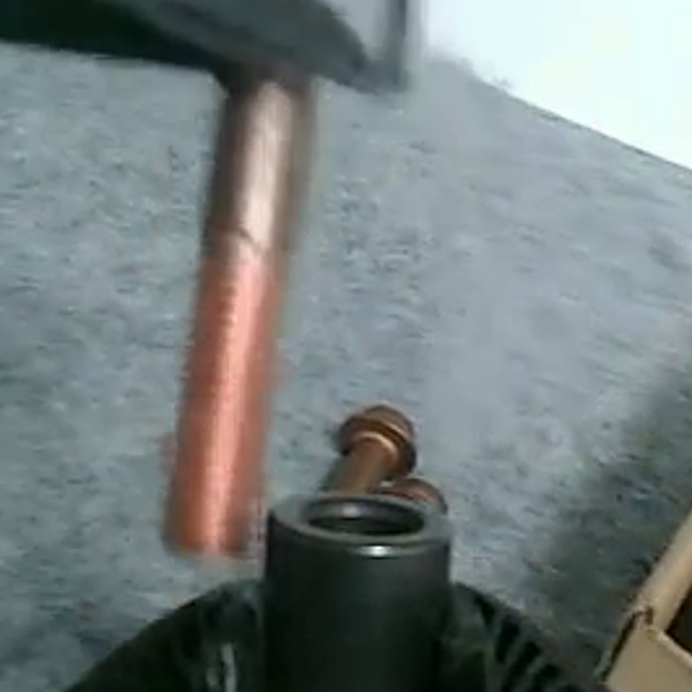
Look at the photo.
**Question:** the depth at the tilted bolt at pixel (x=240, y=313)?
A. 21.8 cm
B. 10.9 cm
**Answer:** B. 10.9 cm

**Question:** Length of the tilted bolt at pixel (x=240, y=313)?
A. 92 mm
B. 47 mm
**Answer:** B. 47 mm

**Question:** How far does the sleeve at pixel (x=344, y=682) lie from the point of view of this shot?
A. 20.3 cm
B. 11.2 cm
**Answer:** B. 11.2 cm

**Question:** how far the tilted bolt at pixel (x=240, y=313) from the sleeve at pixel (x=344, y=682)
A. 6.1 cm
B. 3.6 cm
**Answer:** B. 3.6 cm

